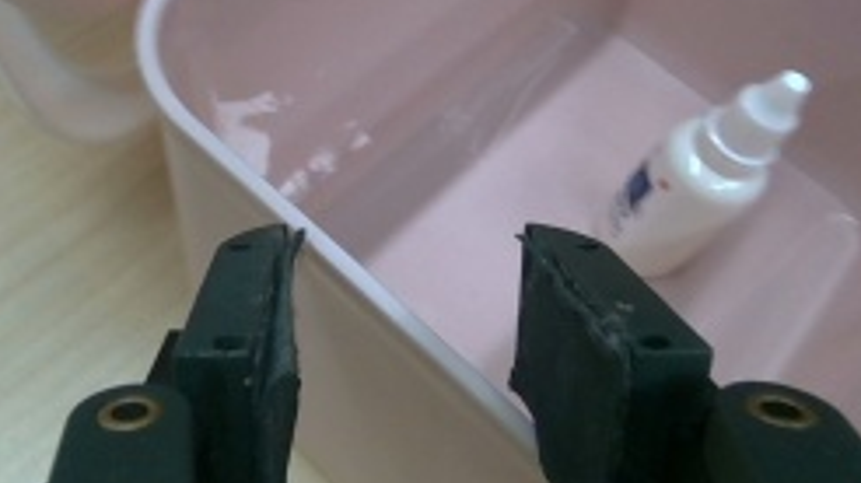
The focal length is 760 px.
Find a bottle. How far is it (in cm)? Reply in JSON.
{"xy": [698, 180], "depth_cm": 21.0}
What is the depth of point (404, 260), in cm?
24.3
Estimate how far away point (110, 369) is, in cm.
21.9
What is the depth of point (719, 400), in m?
0.068
